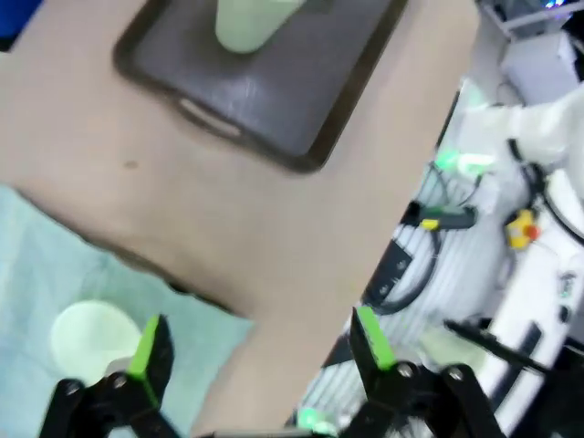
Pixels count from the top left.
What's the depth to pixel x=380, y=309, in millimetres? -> 651 millimetres
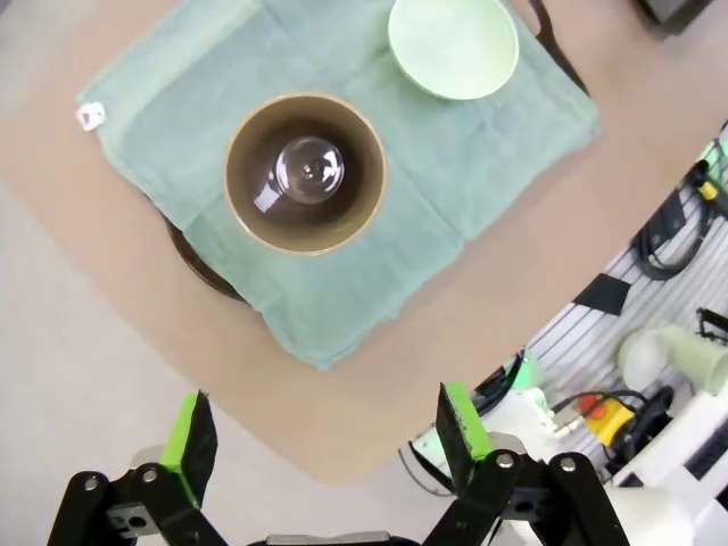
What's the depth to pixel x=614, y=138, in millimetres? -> 386 millimetres
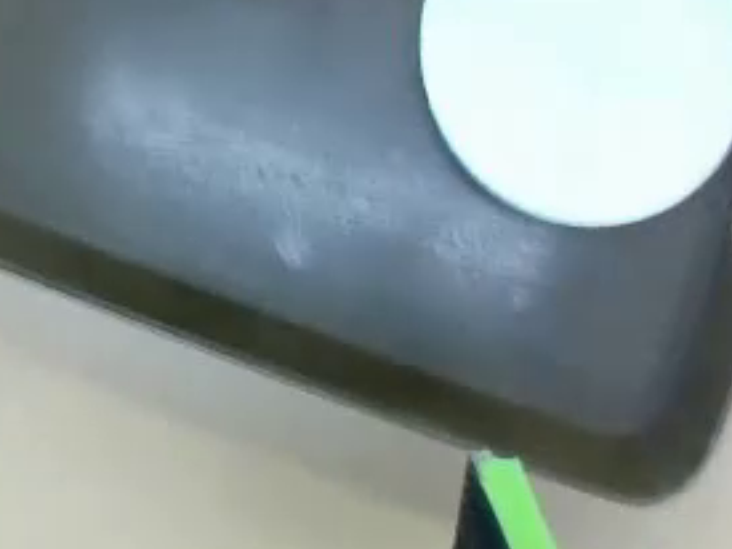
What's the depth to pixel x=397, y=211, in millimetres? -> 373 millimetres
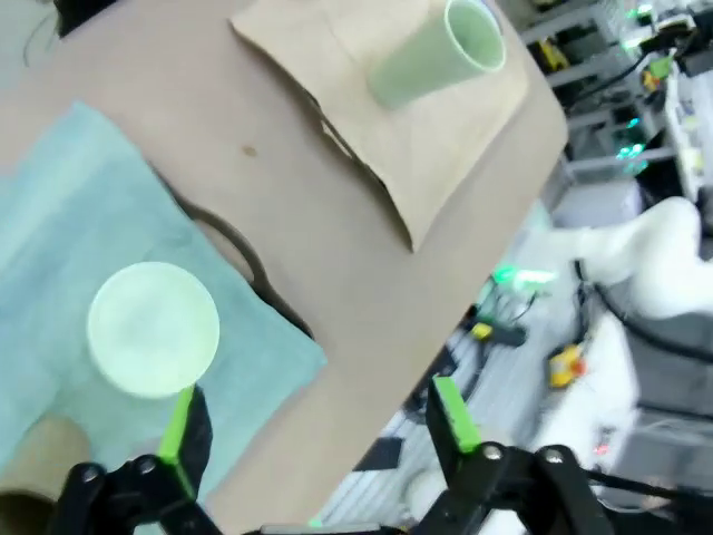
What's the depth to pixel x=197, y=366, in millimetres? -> 328 millimetres
